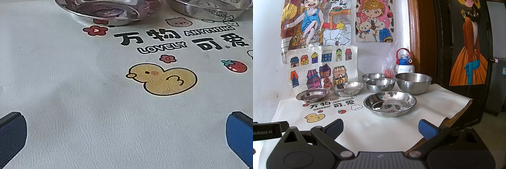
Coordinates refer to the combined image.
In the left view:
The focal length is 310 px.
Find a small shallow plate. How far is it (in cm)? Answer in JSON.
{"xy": [108, 3], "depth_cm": 49.7}
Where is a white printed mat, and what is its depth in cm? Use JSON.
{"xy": [81, 110], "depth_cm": 26.7}
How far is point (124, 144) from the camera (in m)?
0.23
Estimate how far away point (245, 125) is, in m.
0.12
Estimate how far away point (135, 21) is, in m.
0.45
